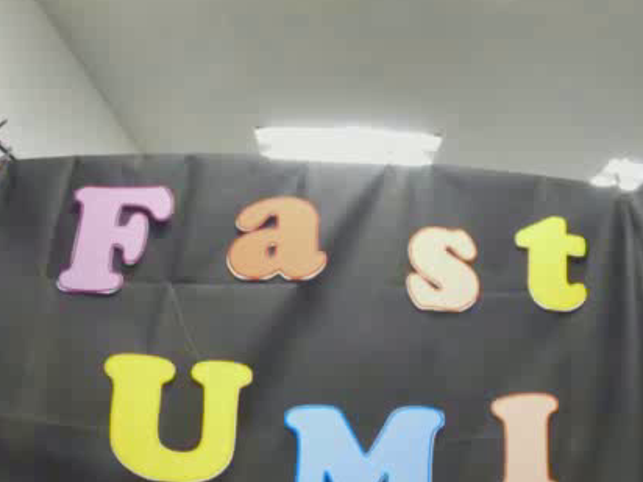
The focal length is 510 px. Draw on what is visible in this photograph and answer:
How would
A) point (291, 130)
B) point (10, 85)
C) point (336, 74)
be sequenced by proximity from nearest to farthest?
point (10, 85)
point (336, 74)
point (291, 130)

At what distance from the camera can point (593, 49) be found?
7.865 feet

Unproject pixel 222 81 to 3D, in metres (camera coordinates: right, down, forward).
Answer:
(-0.627, -1.169, 3.009)

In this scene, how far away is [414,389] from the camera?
1.098 meters

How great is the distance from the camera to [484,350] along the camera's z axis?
3.732 feet

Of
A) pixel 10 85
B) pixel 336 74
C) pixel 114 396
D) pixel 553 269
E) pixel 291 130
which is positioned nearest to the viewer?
pixel 114 396

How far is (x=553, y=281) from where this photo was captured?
48.11 inches

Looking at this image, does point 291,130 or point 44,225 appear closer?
point 44,225

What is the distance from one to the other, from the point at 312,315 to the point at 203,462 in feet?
1.551

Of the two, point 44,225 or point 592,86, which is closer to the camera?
point 44,225

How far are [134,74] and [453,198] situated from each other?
2448 millimetres

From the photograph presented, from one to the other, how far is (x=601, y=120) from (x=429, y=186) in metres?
2.434

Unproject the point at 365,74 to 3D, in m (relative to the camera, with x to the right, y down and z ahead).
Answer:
(0.262, -1.181, 2.926)

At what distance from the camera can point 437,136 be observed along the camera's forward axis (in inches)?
134.83

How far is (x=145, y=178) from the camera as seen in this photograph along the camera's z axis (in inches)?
53.70

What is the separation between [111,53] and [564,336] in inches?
114.33

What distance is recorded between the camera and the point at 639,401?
1.031 meters

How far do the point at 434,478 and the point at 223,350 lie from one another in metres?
0.608

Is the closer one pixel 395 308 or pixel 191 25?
pixel 395 308

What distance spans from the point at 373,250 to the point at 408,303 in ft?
0.575

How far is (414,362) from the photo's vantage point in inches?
44.21

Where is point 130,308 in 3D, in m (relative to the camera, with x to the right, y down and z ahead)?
(-0.475, 0.176, 1.162)

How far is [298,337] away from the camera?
1155 mm
